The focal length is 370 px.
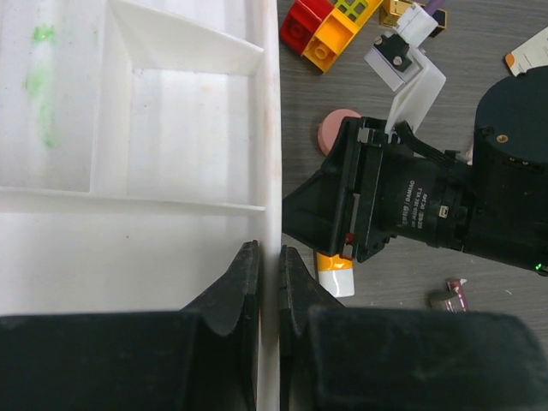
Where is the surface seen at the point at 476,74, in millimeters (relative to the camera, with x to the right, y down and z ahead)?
(252, -162, 457)

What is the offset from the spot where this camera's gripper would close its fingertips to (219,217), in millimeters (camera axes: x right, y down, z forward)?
(-20, -14, 0)

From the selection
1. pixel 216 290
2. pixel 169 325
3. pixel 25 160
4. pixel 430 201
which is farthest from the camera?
pixel 430 201

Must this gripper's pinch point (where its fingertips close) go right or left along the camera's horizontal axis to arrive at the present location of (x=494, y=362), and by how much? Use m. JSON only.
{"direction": "right", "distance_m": 0.021}

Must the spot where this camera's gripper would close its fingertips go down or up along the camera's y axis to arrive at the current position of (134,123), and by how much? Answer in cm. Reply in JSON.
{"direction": "up", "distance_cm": 5.3}

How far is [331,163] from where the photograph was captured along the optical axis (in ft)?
0.865

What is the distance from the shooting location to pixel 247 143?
15.8cm

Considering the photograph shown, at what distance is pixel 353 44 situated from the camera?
420 millimetres

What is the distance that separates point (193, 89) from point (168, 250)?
2.70 inches

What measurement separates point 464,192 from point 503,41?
374mm

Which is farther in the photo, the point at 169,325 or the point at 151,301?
the point at 151,301

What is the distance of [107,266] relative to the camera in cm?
14.6

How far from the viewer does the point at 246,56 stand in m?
0.149

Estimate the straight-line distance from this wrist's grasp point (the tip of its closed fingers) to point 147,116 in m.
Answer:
0.075

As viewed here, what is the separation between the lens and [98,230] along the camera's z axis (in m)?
0.145

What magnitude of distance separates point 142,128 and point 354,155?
143 millimetres

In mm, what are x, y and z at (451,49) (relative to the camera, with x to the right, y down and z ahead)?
(219, -192, 453)

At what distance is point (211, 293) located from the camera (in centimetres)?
9.1

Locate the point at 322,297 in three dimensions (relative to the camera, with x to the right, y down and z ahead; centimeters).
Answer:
(1.2, 2.2, 8.8)

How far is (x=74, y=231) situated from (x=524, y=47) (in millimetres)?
569

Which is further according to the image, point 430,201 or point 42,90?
point 430,201

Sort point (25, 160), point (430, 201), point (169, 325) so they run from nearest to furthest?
point (169, 325)
point (25, 160)
point (430, 201)

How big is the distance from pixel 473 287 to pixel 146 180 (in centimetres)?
40.4

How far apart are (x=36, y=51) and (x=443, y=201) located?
0.722 feet

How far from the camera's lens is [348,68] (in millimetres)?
416

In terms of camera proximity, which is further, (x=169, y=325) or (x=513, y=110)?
(x=513, y=110)

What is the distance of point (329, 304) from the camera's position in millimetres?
83
